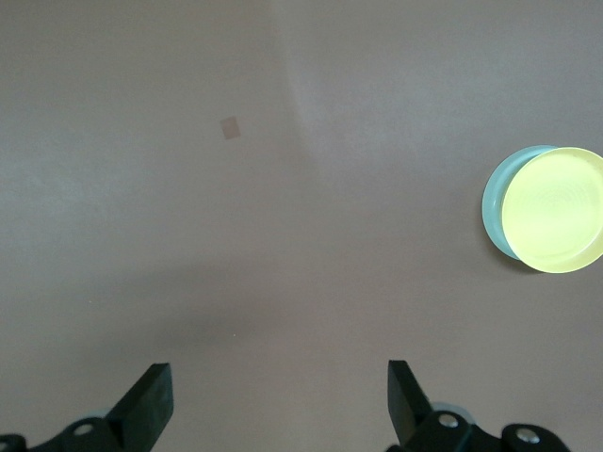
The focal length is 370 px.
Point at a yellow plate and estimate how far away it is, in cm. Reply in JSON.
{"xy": [553, 197], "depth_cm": 54.7}
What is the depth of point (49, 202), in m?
0.543
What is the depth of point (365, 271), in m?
0.570
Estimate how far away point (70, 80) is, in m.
0.522
